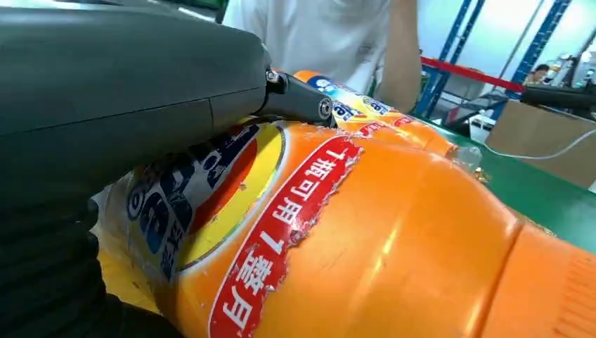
What's the depth to point (546, 111)? (Unit: centimetres) Leave out the unit. -> 55.4
